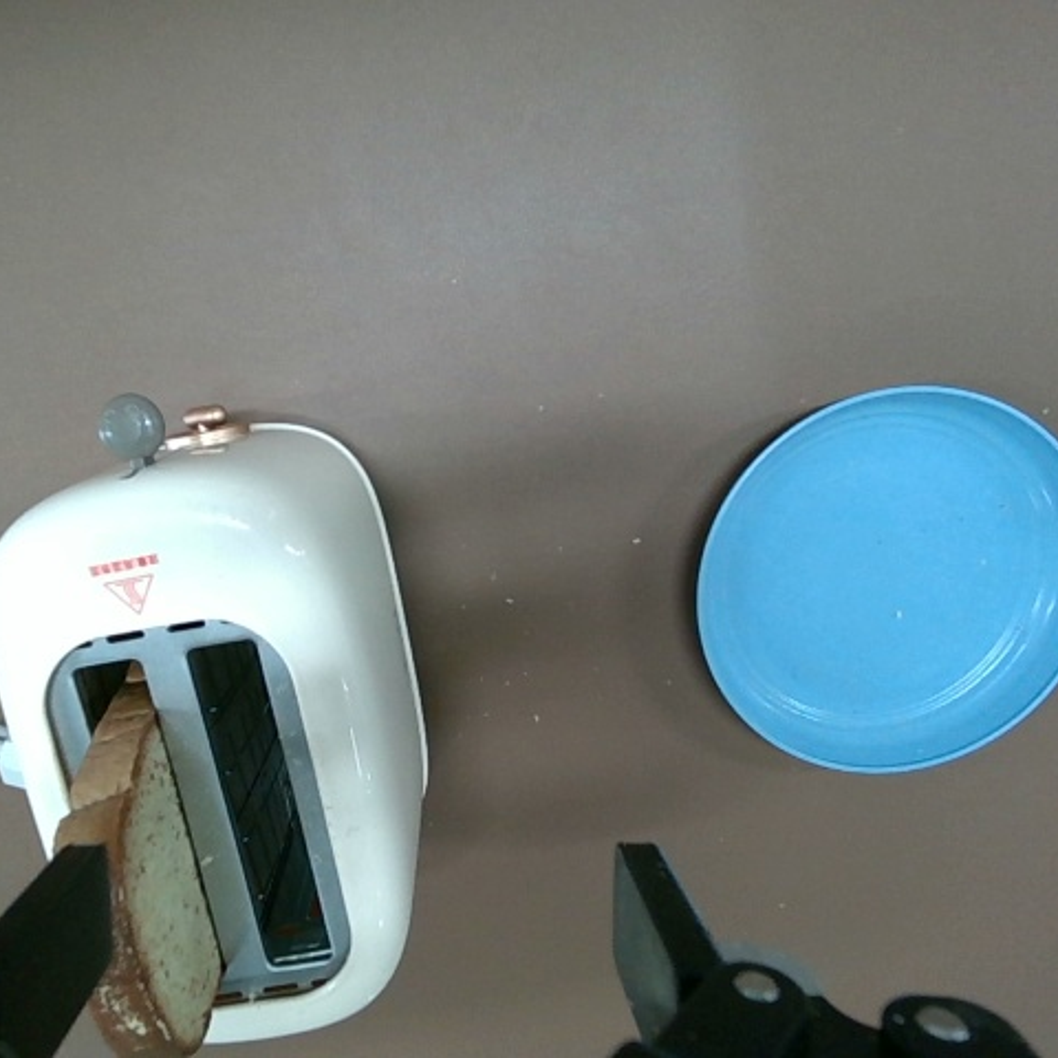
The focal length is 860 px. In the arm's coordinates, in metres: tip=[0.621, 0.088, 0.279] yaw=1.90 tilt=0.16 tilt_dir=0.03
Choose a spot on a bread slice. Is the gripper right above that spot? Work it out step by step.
Bread slice: at (150, 1003)
Spot straight below the gripper: (424, 526)
Error right in the image ≈ -0.075 m
Error up in the image ≈ -0.092 m
Image right, in the arm's axes = (cos(yaw), sin(yaw)) = (cos(1.90), sin(1.90)) = (-0.323, 0.946)
Image up, in the arm's axes = (-sin(yaw), cos(yaw)) = (-0.946, -0.323)
Move = error right × image right + error up × image up = -0.075 × (-0.323, 0.946) + (-0.092) × (-0.946, -0.323) = (0.111, -0.041) m
Target = tip + move = (0.621, 0.088) + (0.111, -0.041) = (0.732, 0.047) m
Length of the move = √(0.111² + (-0.041)²) = 0.118 m
Lined up (within 0.02 m)? 0.118 ≥ 0.02, so no
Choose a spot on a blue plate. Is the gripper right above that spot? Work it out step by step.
Blue plate: at (900, 583)
Spot straight below the gripper: (424, 526)
Error right in the image ≈ 0.245 m
Error up in the image ≈ -0.033 m
Image right, in the arm's axes = (cos(yaw), sin(yaw)) = (cos(1.90), sin(1.90)) = (-0.323, 0.946)
Image up, in the arm's axes = (-sin(yaw), cos(yaw)) = (-0.946, -0.323)
Move = error right × image right + error up × image up = 0.245 × (-0.323, 0.946) + (-0.033) × (-0.946, -0.323) = (-0.048, 0.242) m
Target = tip + move = (0.621, 0.088) + (-0.048, 0.242) = (0.573, 0.330) m
Length of the move = √((-0.048)² + 0.242²) = 0.247 m
Lined up (within 0.02 m)? 0.247 ≥ 0.02, so no
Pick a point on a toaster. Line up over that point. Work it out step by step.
Toaster: at (219, 563)
Spot straight below the gripper: (424, 526)
Error right in the image ≈ -0.061 m
Error up in the image ≈ 0.026 m (as if seen from straight overhead; perspective puts the point's pixel below the landing spot)
Image right, in the arm's axes = (cos(yaw), sin(yaw)) = (cos(1.90), sin(1.90)) = (-0.323, 0.946)
Image up, in the arm's axes = (-sin(yaw), cos(yaw)) = (-0.946, -0.323)
Move = error right × image right + error up × image up = -0.061 × (-0.323, 0.946) + 0.026 × (-0.946, -0.323) = (-0.005, -0.066) m
Target = tip + move = (0.621, 0.088) + (-0.005, -0.066) = (0.616, 0.022) m
Length of the move = √((-0.005)² + (-0.066)²) = 0.066 m
Lined up before the move (within 0.02 m)? 0.066 ≥ 0.02, so no
